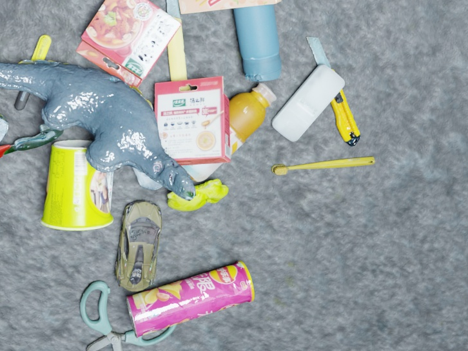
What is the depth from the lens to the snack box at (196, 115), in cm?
91.2
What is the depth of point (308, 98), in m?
0.98
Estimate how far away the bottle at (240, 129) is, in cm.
95.3
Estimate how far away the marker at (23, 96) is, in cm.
89.3
